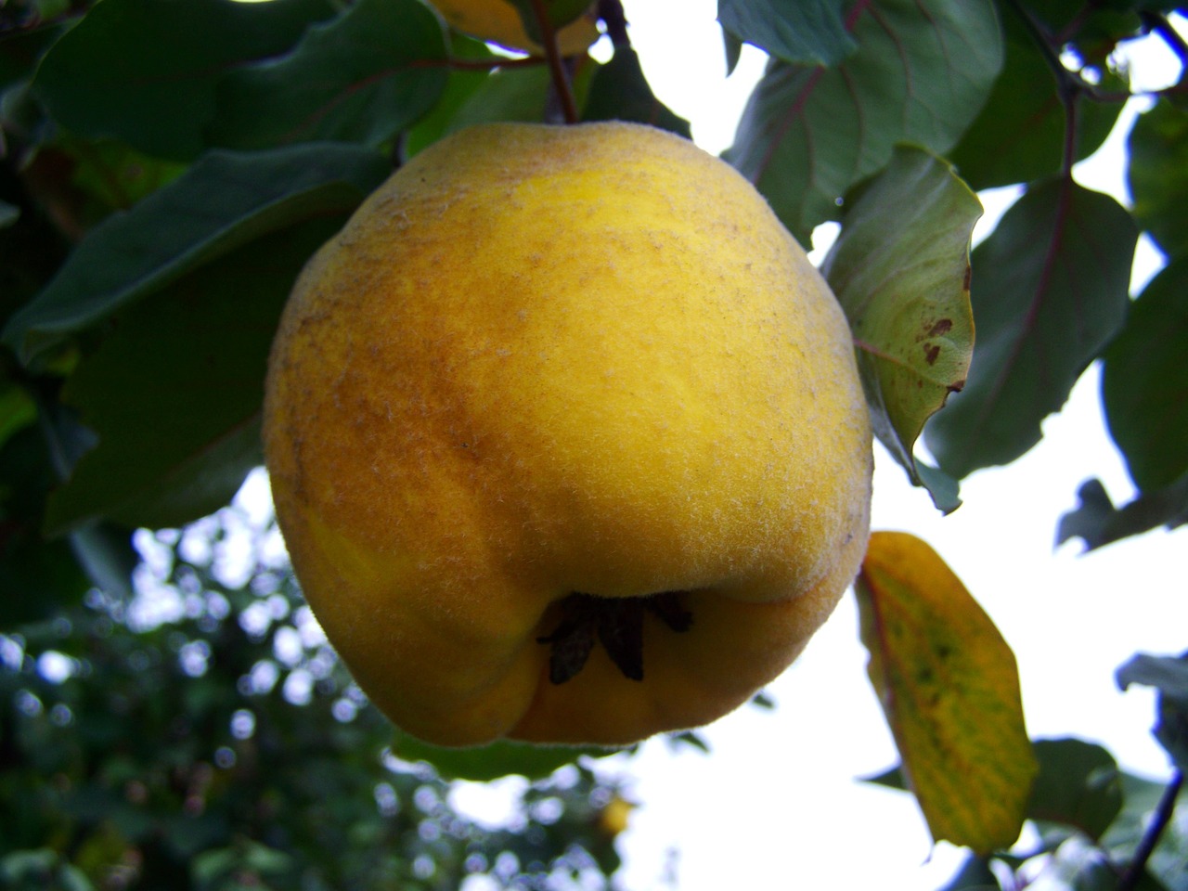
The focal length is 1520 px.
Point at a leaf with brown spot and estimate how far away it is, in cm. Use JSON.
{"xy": [908, 296], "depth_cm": 21.0}
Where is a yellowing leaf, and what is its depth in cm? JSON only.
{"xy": [945, 694], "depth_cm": 26.1}
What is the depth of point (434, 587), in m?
0.192
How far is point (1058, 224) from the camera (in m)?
0.323
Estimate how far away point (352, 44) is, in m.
0.254
